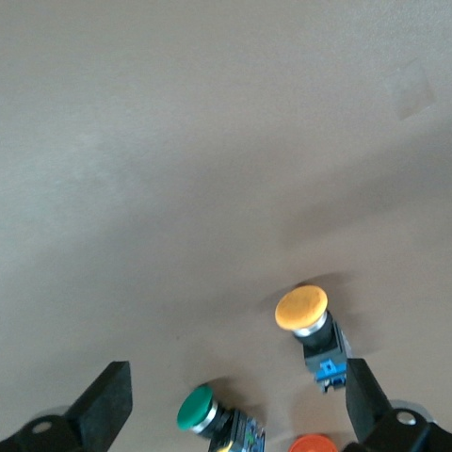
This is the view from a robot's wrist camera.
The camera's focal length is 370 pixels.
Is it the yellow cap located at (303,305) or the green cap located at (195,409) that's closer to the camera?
It's the yellow cap.
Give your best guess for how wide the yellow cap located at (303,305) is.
Roughly 1.5 inches.
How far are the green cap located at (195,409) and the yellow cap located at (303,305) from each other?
Best guess: 5.3 inches.
